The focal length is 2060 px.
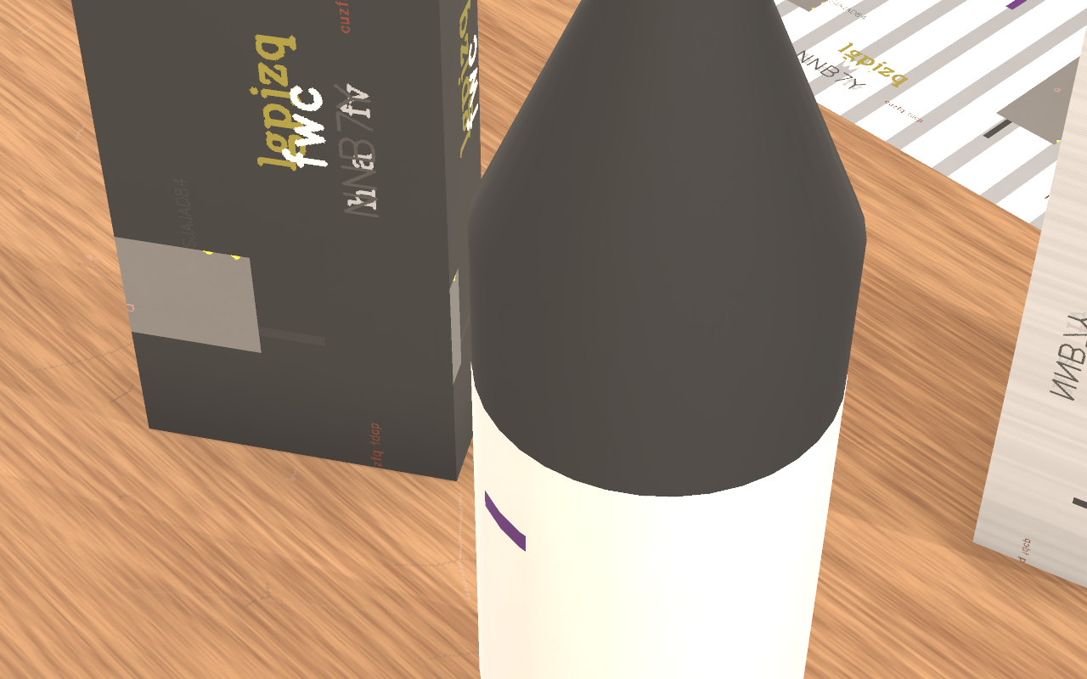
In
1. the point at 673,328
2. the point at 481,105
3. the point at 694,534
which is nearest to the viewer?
the point at 673,328

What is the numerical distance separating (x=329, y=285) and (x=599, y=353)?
0.20 metres

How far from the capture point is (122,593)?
1.857ft

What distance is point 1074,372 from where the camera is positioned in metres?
0.52

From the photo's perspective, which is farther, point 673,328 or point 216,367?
point 216,367

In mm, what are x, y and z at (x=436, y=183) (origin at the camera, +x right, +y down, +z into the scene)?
(-27, -39, 521)

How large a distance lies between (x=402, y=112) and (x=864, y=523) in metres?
0.18

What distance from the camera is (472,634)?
55.6 cm

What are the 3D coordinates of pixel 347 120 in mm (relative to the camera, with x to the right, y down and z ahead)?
(-49, -55, 514)

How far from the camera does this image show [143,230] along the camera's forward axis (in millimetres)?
556

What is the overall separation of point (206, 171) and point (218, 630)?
0.12m

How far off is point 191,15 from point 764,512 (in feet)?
0.65

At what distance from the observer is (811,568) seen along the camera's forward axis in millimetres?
434

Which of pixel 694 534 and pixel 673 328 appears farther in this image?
pixel 694 534

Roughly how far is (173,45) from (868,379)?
0.788 feet

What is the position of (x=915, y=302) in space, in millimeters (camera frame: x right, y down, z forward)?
(118, -12, 654)

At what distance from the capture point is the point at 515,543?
420 millimetres

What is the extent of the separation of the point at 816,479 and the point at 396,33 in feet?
0.52

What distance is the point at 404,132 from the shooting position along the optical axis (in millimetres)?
512

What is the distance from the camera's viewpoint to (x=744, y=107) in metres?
0.35

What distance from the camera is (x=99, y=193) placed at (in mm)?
693

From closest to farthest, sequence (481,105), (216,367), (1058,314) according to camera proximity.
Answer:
1. (1058,314)
2. (216,367)
3. (481,105)
